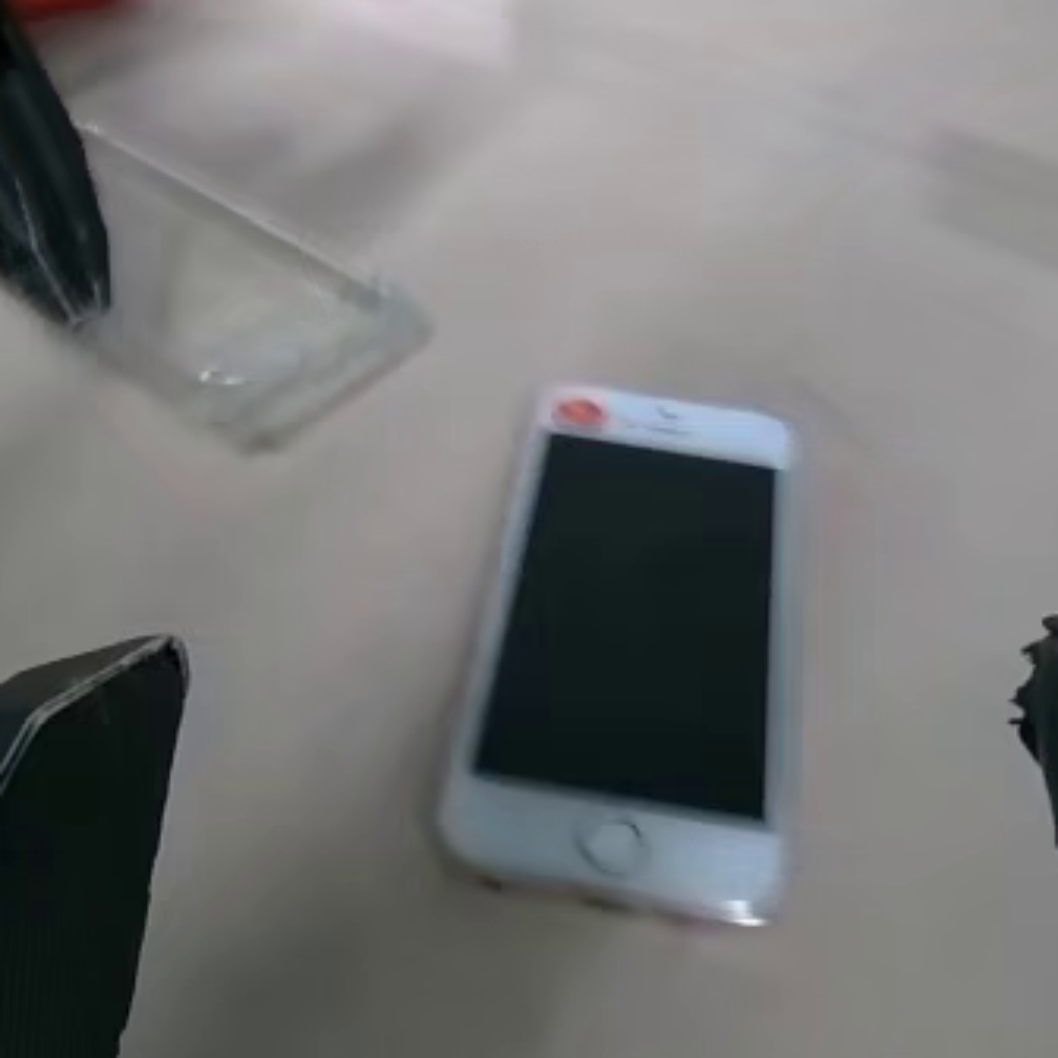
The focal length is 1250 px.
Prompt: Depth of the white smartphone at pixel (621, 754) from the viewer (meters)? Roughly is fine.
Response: That's 0.21 meters.

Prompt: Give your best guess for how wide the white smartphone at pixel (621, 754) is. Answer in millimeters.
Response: Close to 55 millimeters.

